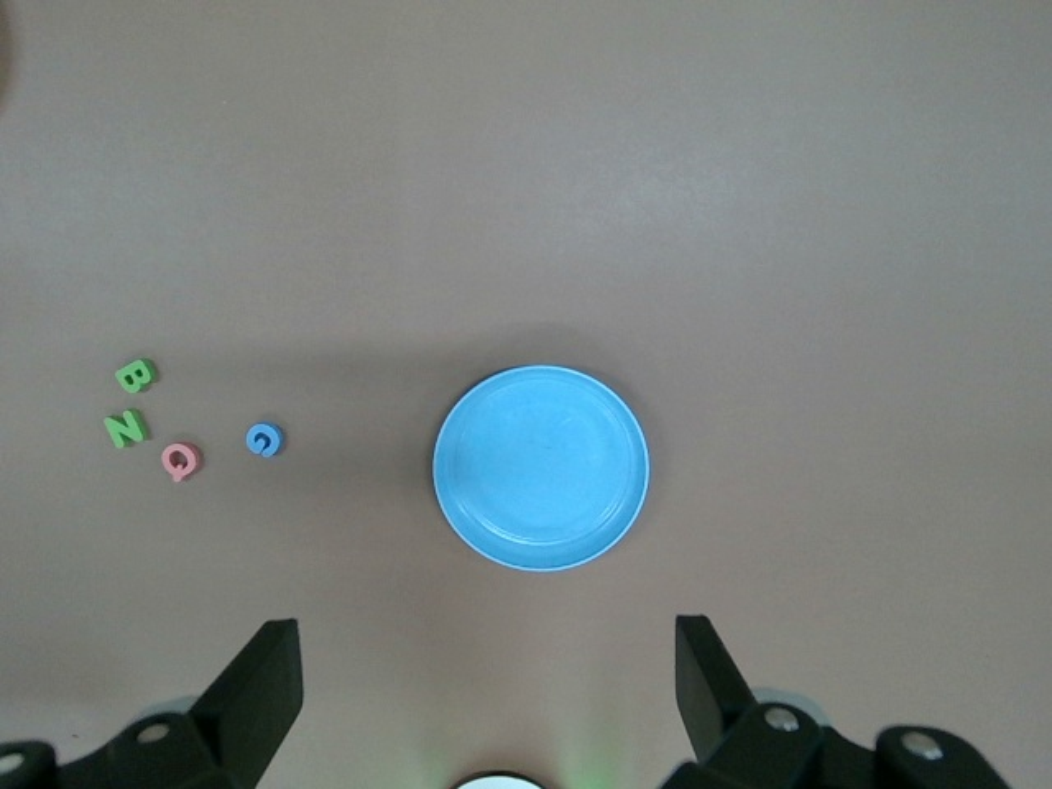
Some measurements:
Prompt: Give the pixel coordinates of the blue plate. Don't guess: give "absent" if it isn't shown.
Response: column 539, row 466

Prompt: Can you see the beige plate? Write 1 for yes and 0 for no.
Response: 0

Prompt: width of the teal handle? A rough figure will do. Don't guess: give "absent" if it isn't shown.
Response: absent

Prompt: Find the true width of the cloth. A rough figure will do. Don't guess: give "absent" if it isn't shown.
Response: absent

